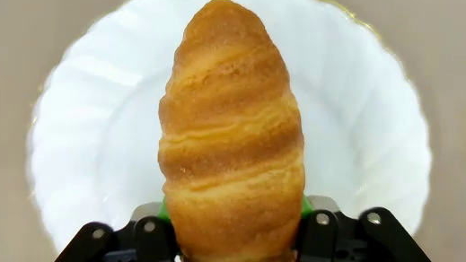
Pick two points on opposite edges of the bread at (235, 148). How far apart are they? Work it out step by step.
Physical span ≈ 5.0 cm
Opposite edges: (159, 148), (303, 148)
Span in the image = 303 − 159 = 144 px
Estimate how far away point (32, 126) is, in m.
0.16
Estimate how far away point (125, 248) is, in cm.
9.8
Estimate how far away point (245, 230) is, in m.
0.10
